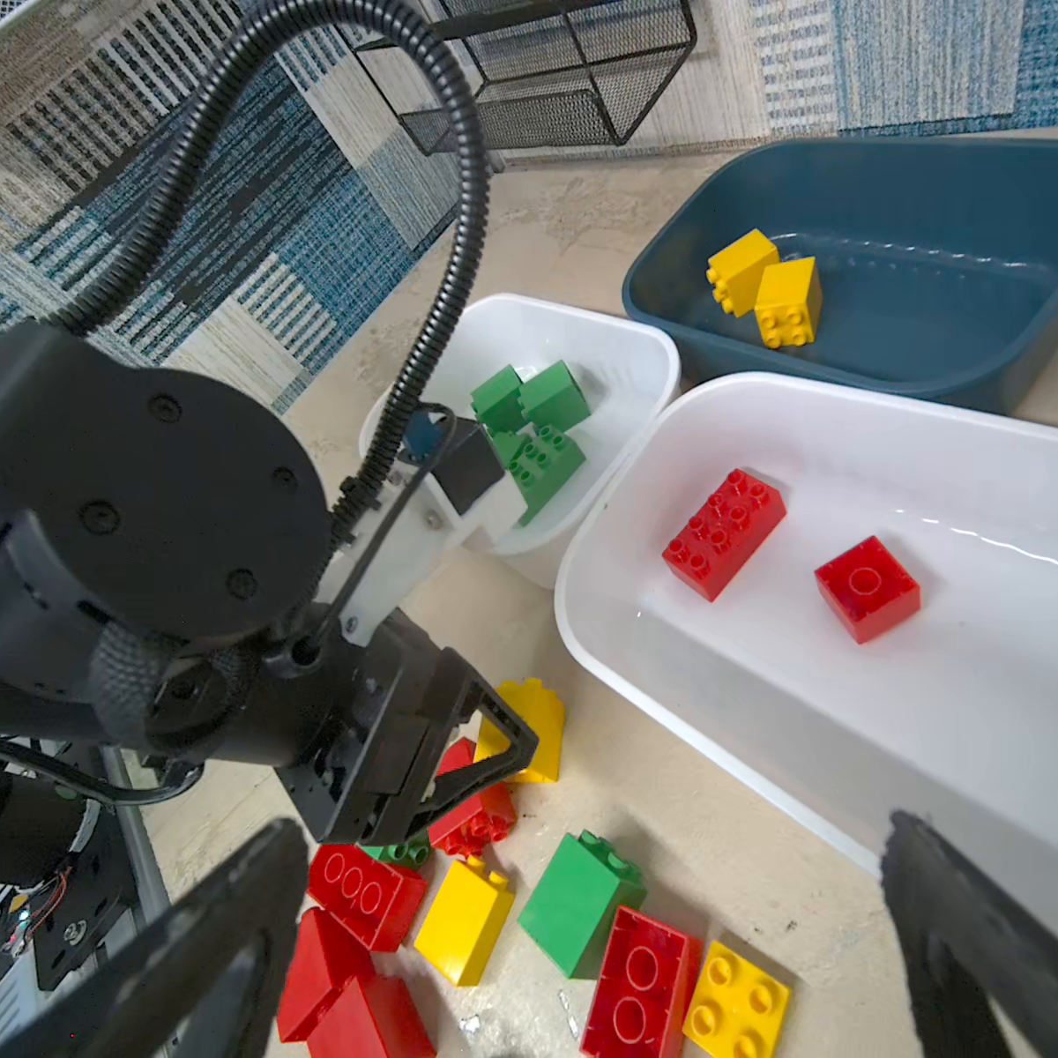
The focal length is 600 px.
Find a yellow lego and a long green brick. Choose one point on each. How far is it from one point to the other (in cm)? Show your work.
Yellow lego: pixel (456, 942), depth ≈ 27.5 cm
Long green brick: pixel (591, 883), depth ≈ 24.7 cm
Gap across the image ≈ 7.5 cm
Depth gap = 27.5 − 24.7 = 2.8 cm
Distance = √(gap across the image² + depth gap²) = √(7.5² + 2.8²) = 8.0 cm
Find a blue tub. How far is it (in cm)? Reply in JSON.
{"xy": [955, 236], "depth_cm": 35.5}
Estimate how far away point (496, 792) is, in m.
0.305
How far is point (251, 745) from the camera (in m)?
0.197
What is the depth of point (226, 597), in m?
0.128
